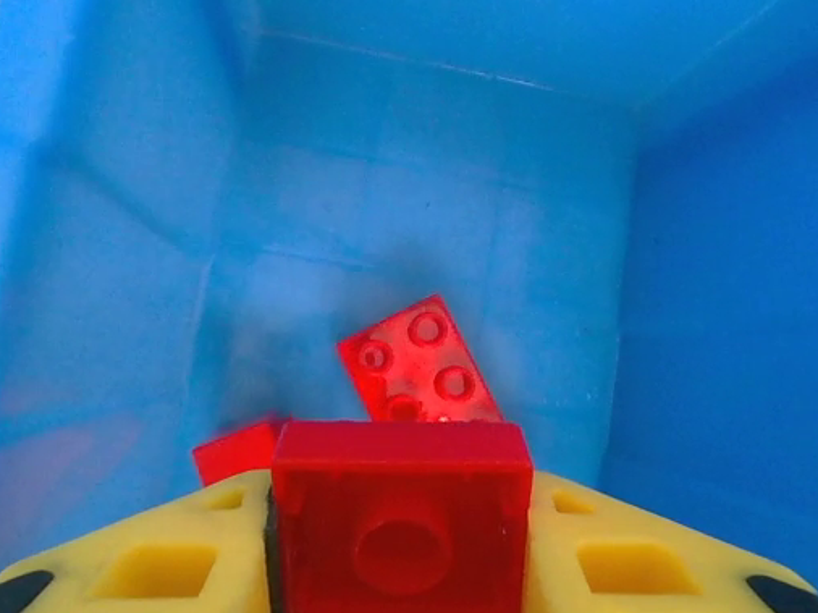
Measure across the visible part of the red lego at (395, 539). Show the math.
Real size ≈ 2.9 cm
Edges: (278, 539), (526, 539)
Apparent size = 526 - 278 = 248 px
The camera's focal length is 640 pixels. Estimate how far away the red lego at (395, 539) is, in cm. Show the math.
Depth = focal length * real size / apparent size = 640 * 2.9 / 248 = 7.5 cm
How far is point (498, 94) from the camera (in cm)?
20.1
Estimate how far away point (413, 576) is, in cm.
7.6
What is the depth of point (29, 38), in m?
0.081
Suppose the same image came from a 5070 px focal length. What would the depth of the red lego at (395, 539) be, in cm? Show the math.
Depth = focal length * real size / apparent size = 5070 * 2.9 / 248 = 59.3 cm
